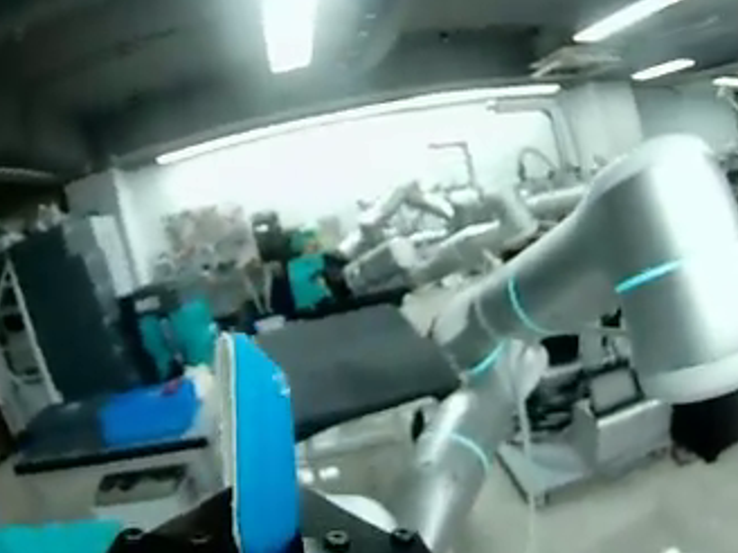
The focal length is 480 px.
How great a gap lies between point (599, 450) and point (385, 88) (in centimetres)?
384.0

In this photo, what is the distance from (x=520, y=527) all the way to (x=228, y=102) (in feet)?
14.227

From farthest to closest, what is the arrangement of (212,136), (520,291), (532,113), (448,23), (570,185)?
(532,113) > (212,136) > (448,23) > (570,185) > (520,291)

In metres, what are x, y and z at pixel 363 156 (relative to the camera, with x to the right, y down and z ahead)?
(-0.028, -1.249, 4.864)

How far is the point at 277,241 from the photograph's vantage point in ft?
14.986

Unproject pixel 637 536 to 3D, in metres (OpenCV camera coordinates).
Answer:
(1.066, 0.902, 1.378)

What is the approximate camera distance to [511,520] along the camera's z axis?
1.672m

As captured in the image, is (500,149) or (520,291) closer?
(520,291)

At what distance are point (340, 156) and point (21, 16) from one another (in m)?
3.348

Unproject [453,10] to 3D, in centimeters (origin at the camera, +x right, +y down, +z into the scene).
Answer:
(82.0, -225.5, 357.2)

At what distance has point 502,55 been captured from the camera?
4.536 metres

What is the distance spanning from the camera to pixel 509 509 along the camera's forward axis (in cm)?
174.6

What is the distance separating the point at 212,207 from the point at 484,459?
15.410 ft

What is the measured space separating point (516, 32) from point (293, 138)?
269.1cm

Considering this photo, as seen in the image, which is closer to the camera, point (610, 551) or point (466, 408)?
point (466, 408)

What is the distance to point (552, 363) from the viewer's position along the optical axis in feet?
7.526

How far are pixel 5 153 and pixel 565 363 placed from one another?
4832mm

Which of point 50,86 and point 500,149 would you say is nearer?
point 50,86

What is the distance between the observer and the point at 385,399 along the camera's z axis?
4.524 ft

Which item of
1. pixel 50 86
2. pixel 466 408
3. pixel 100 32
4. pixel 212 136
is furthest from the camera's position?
pixel 212 136

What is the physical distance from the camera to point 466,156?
16.069 feet

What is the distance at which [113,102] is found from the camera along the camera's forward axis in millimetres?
3844

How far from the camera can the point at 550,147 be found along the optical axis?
16.431 feet
